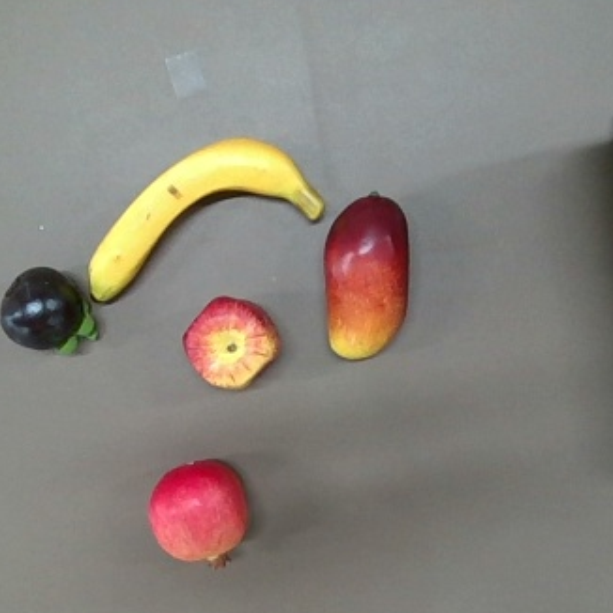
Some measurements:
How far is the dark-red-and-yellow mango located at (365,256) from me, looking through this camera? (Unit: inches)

Around 20.5 in.

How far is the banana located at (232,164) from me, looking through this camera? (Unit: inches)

Around 20.8 in.

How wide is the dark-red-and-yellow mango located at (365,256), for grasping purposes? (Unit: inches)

Around 2.3 in.

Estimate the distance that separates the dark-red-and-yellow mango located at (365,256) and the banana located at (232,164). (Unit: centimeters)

Around 11.8 cm.

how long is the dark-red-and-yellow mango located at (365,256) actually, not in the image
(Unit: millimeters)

Around 119 mm.

